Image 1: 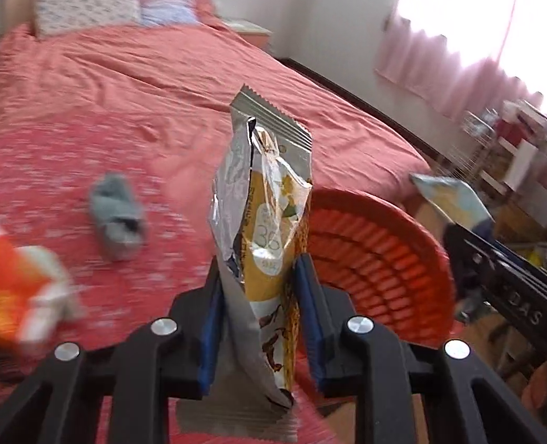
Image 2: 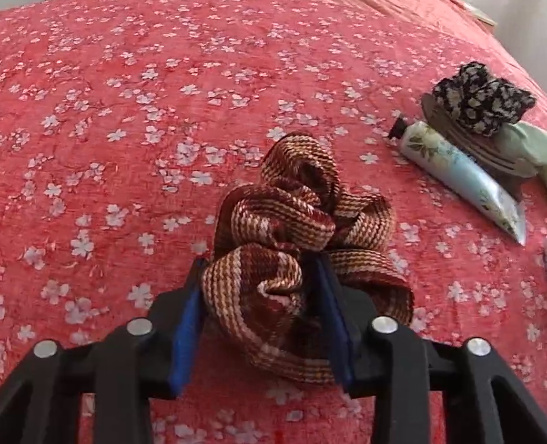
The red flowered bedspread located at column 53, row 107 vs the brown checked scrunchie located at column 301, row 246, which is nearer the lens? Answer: The brown checked scrunchie
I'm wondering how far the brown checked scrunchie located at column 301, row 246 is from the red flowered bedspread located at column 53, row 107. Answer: 18.0cm
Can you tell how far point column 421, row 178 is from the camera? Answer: 17.7cm
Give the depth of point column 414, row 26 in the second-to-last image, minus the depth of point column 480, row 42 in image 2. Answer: 74.8cm
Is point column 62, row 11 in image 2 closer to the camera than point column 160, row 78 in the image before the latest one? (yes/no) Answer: Yes
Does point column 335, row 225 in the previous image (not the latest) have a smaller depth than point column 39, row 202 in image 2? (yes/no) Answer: No
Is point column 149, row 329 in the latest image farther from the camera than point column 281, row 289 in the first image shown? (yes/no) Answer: No
